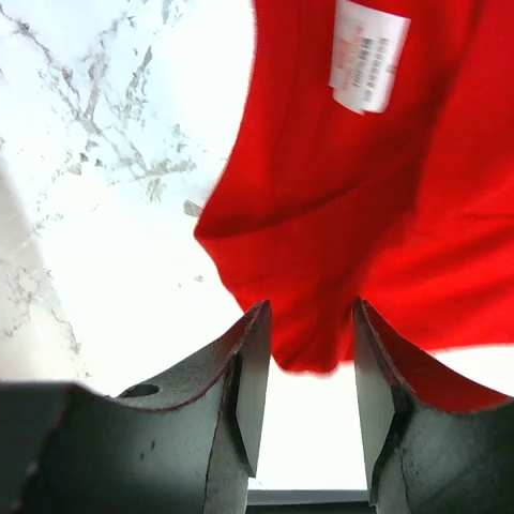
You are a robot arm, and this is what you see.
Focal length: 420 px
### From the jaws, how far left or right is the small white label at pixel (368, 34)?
1.7cm to the right

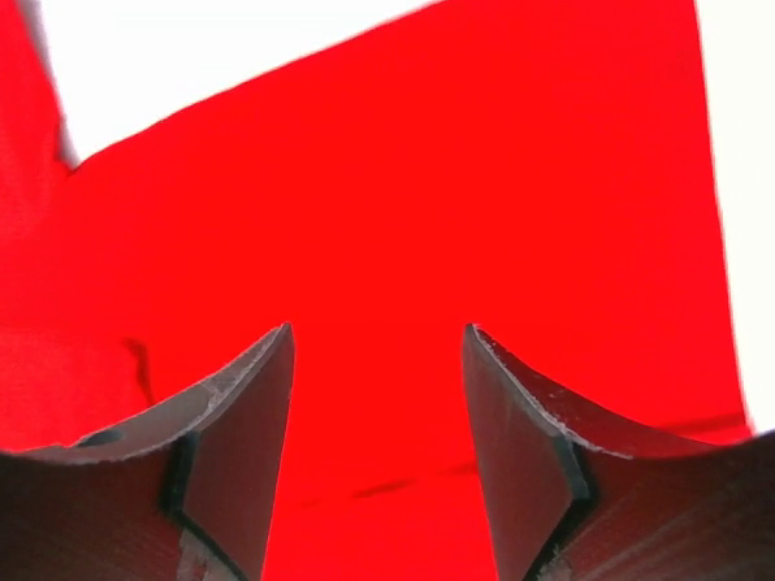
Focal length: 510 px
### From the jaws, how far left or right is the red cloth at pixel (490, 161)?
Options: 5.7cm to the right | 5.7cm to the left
5.7cm to the right

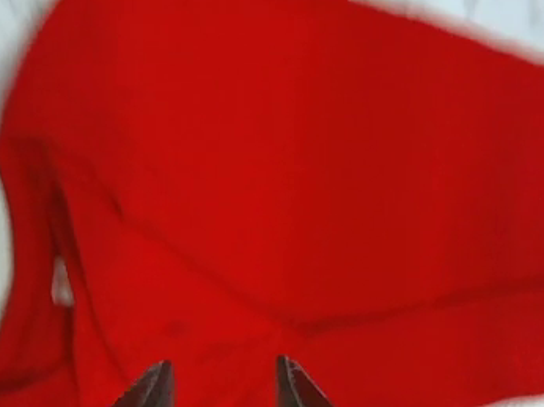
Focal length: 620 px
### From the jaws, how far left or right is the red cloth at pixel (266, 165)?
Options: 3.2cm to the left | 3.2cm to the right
3.2cm to the right

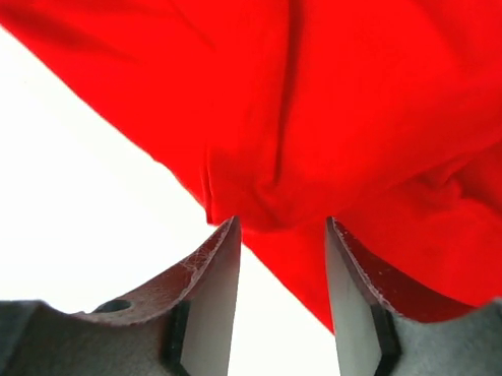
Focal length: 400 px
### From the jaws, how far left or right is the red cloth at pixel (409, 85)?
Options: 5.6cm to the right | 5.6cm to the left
5.6cm to the right

